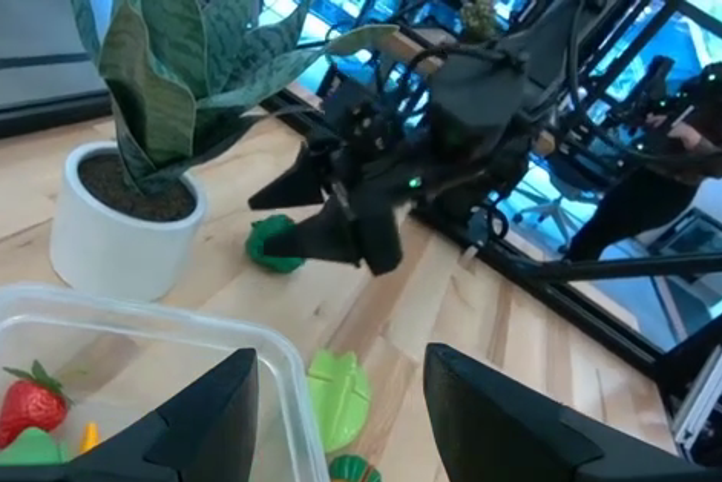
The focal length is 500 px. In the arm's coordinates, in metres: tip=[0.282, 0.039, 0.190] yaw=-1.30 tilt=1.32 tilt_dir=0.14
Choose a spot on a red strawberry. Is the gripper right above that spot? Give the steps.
Red strawberry: pixel (31, 407)
Where the gripper would land: below the image
Error right in the image ≈ -0.070 m
Error up in the image ≈ 0.078 m
Image right, in the arm's axes = (cos(yaw), sin(yaw)) = (cos(-1.30), sin(-1.30)) = (0.267, -0.964)
Image up, in the arm's axes = (-sin(yaw), cos(yaw)) = (0.964, 0.267)
Move = error right × image right + error up × image up = -0.070 × (0.267, -0.964) + 0.078 × (0.964, 0.267) = (0.057, 0.088) m
New position = tip + move = (0.282, 0.039) + (0.057, 0.088) = (0.339, 0.127) m
Distance to move = √(0.057² + 0.088²) = 0.105 m
Lined up (within 0.02 m)? 0.105 ≥ 0.02, so no
